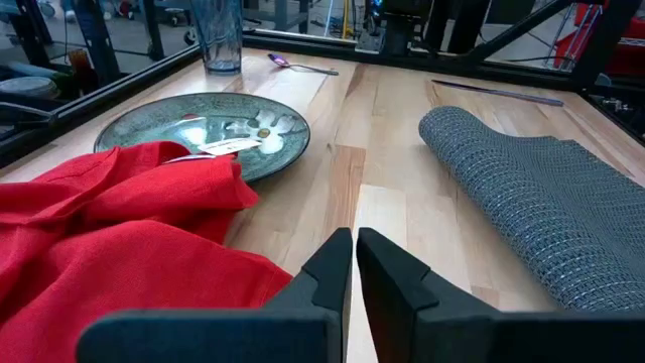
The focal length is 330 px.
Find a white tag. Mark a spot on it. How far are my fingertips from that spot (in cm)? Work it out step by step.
Where the fingertips would meet: pixel (355, 242), depth ≈ 11.0 cm
White tag: pixel (227, 146), depth ≈ 32.9 cm
Ahead = object depth - fingertip depth = 32.9 - 11.0 = 21.9 cm
Right of the fingertips ≈ -10.9 cm
Down from the fingertips ≈ -5.8 cm
Distance = sqrt(ahead^2 + right^2 + down^2) = sqrt(21.9^2 + (-10.9)^2 + (-5.8)^2) = 25.1 cm
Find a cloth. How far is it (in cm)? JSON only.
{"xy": [151, 260], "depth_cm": 18.5}
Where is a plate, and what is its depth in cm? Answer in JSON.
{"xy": [198, 119], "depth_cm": 36.9}
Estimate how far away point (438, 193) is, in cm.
31.4
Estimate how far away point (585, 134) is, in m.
0.500
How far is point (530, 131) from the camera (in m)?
0.496
